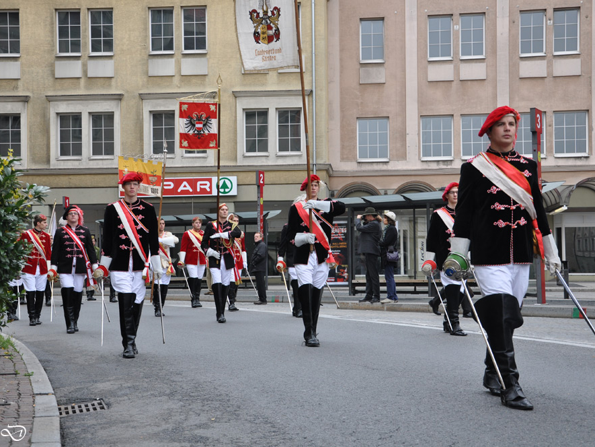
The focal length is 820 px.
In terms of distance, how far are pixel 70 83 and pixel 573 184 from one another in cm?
1954

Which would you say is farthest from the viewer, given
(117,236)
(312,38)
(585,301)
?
(312,38)

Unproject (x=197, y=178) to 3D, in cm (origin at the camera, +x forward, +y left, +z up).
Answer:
(3113, 380, 171)

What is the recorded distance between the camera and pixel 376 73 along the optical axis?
31.4 m

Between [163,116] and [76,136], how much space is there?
11.7 feet

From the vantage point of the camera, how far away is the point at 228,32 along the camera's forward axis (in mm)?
31147

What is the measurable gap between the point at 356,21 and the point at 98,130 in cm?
1089

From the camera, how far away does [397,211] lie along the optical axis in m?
20.4

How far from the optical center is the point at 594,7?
30.6 metres

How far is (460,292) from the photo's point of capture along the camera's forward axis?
10.7 meters

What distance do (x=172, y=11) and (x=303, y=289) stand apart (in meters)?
24.5

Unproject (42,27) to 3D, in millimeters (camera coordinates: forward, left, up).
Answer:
(31555, 9931, 7619)

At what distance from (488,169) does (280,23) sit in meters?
7.01

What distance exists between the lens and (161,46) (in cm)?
3143

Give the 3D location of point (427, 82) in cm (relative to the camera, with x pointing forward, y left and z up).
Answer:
(3121, -497, 537)

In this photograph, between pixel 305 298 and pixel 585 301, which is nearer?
pixel 305 298

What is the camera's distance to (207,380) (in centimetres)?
708

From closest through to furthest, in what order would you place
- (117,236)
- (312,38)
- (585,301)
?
(117,236)
(585,301)
(312,38)

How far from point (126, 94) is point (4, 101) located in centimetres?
482

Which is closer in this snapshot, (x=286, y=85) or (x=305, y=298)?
(x=305, y=298)

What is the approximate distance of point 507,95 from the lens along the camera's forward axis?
3086cm

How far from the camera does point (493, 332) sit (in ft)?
18.6

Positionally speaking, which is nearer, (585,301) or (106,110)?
(585,301)
